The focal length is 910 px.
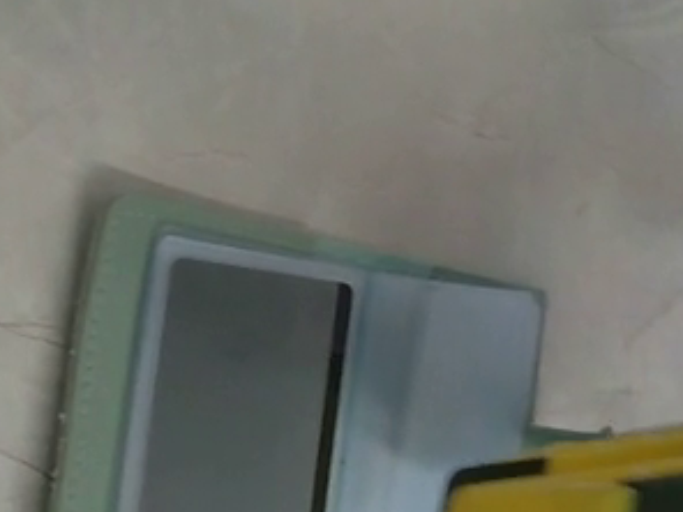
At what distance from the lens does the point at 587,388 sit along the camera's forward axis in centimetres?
30.9

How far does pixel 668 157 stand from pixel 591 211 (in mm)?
54

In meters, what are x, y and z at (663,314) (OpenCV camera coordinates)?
(0.119, 0.022, 0.345)

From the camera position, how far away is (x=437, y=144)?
24.4cm

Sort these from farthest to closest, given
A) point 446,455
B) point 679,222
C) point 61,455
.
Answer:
point 679,222 → point 446,455 → point 61,455

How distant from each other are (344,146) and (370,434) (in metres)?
0.069

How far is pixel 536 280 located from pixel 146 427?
148mm

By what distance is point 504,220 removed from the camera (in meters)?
0.267

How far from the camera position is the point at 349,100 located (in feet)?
0.717

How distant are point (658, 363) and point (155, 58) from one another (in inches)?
9.48

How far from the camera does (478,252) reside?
0.260m

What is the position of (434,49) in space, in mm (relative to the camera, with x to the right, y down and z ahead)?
(24, -54, 240)

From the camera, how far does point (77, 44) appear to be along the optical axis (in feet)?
0.546

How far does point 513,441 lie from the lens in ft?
0.860

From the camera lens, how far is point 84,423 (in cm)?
16.7

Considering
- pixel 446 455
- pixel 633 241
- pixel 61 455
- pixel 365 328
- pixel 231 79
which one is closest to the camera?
pixel 61 455

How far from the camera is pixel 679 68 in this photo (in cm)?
33.9

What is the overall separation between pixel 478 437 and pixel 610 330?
0.091 metres

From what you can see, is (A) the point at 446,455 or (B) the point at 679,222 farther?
(B) the point at 679,222

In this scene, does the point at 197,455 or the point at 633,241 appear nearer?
the point at 197,455

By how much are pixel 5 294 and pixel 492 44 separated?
156mm

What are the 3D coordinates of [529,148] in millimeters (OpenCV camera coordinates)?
(56, -32, 274)
